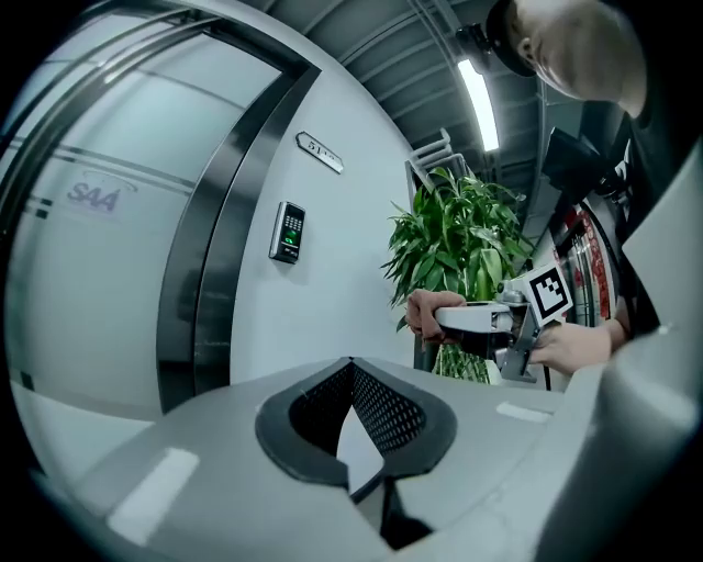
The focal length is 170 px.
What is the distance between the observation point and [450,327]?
0.198 meters

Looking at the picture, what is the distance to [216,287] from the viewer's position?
0.312 meters

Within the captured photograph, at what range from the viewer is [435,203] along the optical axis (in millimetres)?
613

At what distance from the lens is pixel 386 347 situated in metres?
0.811

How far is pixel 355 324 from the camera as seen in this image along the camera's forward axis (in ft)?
2.175

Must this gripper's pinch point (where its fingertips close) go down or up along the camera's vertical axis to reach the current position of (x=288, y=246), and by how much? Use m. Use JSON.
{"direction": "up", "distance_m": 0.149}

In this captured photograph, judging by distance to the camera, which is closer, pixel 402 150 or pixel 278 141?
pixel 278 141

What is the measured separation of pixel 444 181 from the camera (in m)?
2.191

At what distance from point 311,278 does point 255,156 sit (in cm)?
42.3

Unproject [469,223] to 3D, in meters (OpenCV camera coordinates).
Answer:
(0.468, -0.224, 0.561)

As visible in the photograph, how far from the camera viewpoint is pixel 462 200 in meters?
0.519

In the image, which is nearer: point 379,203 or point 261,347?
point 261,347

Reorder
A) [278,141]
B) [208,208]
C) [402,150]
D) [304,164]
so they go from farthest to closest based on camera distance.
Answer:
[402,150], [304,164], [278,141], [208,208]

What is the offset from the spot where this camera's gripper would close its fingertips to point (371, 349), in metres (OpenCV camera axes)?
(0.083, 0.269, 0.614)

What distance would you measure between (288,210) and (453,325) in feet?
1.643

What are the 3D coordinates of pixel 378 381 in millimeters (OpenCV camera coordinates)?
(14, 53, 77)

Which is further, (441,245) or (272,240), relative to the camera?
(441,245)

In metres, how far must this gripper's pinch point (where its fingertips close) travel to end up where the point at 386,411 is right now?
0.043

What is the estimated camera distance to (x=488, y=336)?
0.631 ft

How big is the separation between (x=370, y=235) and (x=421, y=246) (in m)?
0.294

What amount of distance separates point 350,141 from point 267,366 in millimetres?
1145

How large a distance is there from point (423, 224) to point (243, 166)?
0.607 metres

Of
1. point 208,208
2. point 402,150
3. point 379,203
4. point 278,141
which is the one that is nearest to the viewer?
point 208,208

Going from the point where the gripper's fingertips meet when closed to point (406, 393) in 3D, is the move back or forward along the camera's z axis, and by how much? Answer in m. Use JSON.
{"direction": "back", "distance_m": 0.046}

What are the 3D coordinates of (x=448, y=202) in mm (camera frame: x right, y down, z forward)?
(372, -297, 552)

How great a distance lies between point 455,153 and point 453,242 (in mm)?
2254

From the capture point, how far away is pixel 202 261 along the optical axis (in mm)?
311
